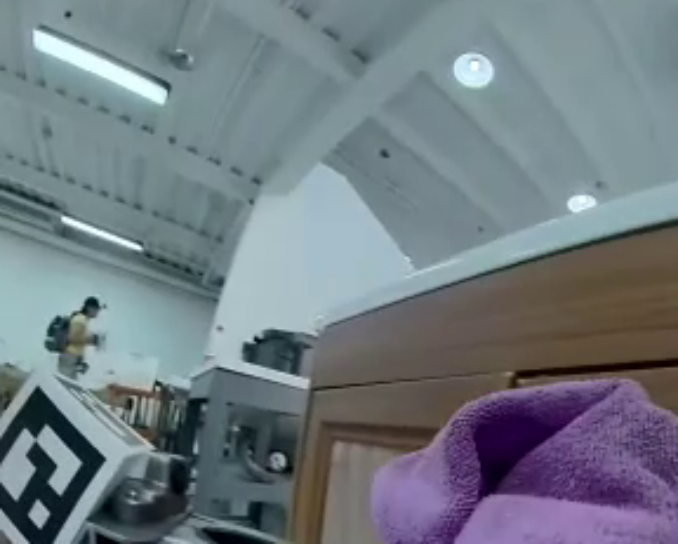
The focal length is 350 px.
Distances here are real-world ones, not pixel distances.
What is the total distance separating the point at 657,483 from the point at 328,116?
289.6cm

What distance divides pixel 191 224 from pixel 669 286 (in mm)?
5399

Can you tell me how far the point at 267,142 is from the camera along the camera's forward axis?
11.390 ft

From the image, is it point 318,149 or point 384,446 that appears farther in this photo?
point 318,149

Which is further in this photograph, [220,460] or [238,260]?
[238,260]

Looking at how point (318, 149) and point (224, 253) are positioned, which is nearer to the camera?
point (318, 149)

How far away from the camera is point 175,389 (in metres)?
2.122

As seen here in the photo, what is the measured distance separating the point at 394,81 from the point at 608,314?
2.480 metres

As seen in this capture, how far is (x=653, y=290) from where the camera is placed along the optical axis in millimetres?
121

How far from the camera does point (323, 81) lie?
2.746 m

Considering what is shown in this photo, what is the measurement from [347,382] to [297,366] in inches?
98.32

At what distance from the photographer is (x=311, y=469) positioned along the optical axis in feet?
1.118

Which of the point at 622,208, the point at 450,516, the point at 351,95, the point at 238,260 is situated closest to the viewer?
the point at 450,516

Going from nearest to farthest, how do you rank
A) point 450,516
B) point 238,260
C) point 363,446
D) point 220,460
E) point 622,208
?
point 450,516 → point 622,208 → point 363,446 → point 220,460 → point 238,260

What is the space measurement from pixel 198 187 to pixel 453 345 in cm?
449.6

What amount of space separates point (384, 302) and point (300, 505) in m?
0.234

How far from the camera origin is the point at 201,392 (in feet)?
3.851

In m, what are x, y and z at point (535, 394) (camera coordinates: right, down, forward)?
(0.052, 0.032, 0.082)

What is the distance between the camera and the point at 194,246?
531.4cm

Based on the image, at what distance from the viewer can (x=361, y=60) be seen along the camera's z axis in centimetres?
241.8

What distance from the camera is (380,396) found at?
0.277 m

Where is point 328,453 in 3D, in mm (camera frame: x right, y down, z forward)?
(-19, 173, 330)

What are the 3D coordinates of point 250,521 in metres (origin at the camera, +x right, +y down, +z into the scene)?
(-0.463, 1.025, 1.375)
